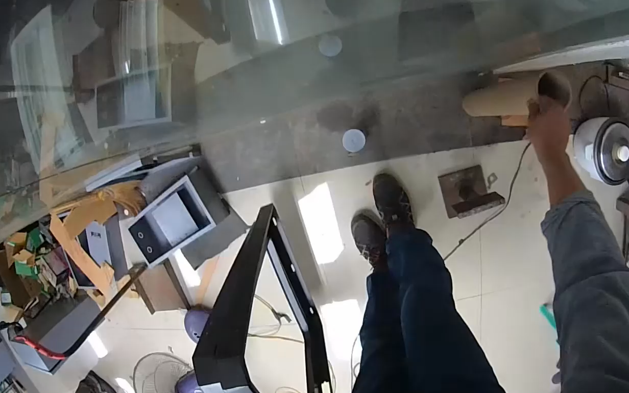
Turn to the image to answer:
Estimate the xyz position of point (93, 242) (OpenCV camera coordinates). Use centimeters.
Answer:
(-102.9, 18.8, 117.6)

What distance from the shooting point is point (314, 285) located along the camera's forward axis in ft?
3.871

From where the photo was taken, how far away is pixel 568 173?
0.374 m

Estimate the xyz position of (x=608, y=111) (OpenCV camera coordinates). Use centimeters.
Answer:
(113.7, -36.8, 80.6)

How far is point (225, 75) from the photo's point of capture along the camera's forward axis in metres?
1.036

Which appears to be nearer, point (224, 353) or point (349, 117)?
point (224, 353)

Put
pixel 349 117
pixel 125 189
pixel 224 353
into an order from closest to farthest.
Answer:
pixel 224 353
pixel 349 117
pixel 125 189

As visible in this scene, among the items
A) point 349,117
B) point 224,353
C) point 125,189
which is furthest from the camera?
point 125,189

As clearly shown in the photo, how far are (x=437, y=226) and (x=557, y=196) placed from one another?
70.9cm

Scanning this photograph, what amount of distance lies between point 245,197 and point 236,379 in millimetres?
821

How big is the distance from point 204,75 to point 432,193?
36.00 inches

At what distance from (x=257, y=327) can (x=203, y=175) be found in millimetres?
669

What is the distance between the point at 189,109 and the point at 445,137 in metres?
0.917

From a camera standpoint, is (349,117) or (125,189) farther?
(125,189)

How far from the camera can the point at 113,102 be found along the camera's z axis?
99.4 centimetres

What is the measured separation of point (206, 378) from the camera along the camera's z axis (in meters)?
0.350

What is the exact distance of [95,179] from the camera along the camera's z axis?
88.3 centimetres

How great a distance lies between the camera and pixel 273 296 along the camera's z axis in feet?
4.049

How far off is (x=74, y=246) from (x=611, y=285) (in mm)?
1763

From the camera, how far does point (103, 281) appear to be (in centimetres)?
123.7

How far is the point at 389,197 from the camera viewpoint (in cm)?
101.7

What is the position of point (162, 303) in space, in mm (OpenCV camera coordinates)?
(-724, 479, 1286)
